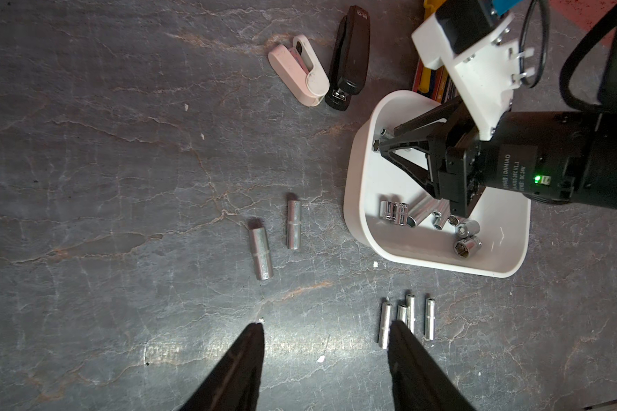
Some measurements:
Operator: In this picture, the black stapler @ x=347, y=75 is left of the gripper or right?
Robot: Right
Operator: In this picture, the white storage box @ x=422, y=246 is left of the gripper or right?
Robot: Right
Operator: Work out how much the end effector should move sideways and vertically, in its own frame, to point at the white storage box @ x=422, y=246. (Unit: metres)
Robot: 0.130 m to the right; 0.105 m down
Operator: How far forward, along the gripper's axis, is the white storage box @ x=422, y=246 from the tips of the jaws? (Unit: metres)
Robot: 0.192 m
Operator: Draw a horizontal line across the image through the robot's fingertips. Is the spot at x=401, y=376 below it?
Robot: Yes
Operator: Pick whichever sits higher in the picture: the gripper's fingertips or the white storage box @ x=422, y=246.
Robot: The white storage box @ x=422, y=246
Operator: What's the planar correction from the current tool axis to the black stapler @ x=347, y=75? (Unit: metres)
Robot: 0.023 m to the right; 0.086 m up
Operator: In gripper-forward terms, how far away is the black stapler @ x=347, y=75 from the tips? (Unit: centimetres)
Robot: 21.0 cm
